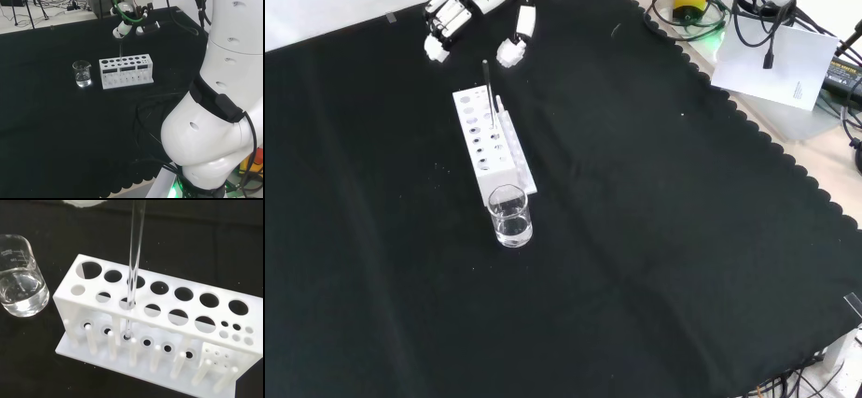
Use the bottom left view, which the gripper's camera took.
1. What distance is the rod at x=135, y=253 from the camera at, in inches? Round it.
The rod at x=135, y=253 is at a depth of 8 in.
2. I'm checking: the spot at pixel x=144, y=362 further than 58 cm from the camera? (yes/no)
no
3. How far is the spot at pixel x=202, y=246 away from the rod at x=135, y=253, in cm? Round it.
The 3D distance between the spot at pixel x=202, y=246 and the rod at x=135, y=253 comes to 29 cm.
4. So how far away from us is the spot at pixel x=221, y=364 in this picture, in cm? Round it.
The distance from the camera to the spot at pixel x=221, y=364 is 31 cm.
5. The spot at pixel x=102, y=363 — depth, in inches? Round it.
The distance from the camera to the spot at pixel x=102, y=363 is 13 in.
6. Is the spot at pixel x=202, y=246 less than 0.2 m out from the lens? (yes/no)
no
